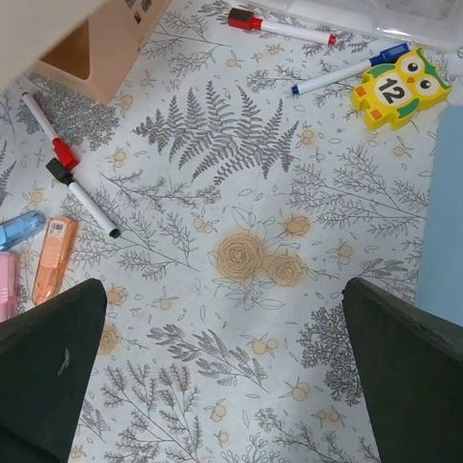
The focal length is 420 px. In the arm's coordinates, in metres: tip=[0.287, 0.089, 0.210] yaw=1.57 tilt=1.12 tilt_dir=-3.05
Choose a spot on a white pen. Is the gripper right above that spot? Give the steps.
White pen: pixel (388, 57)
Spot straight below the gripper: (275, 314)
Offset right in the image ≈ 0.106 m
Offset up in the image ≈ 0.217 m
Image right, in the arm's axes = (cos(yaw), sin(yaw)) = (cos(1.57), sin(1.57)) = (0.001, 1.000)
Image up, in the arm's axes = (-sin(yaw), cos(yaw)) = (-1.000, 0.001)
Move = offset right * image right + offset up * image up = 0.106 * (0.001, 1.000) + 0.217 * (-1.000, 0.001) = (-0.217, 0.106) m
New position = tip + move = (0.287, 0.089) + (-0.217, 0.106) = (0.070, 0.195) m
Distance to move = sqrt((-0.217)^2 + 0.106^2) = 0.242 m
Lined up (within 0.02 m)? 0.242 >= 0.02, so no
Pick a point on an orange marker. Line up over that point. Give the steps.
Orange marker: pixel (61, 231)
Spot straight below the gripper: (275, 314)
Offset right in the image ≈ -0.193 m
Offset up in the image ≈ 0.078 m
Image right, in the arm's axes = (cos(yaw), sin(yaw)) = (cos(1.57), sin(1.57)) = (0.001, 1.000)
Image up, in the arm's axes = (-sin(yaw), cos(yaw)) = (-1.000, 0.001)
Move = offset right * image right + offset up * image up = -0.193 * (0.001, 1.000) + 0.078 * (-1.000, 0.001) = (-0.078, -0.193) m
New position = tip + move = (0.287, 0.089) + (-0.078, -0.193) = (0.209, -0.104) m
Distance to move = sqrt((-0.078)^2 + (-0.193)^2) = 0.208 m
Lined up to begin with (within 0.02 m)? 0.208 >= 0.02, so no
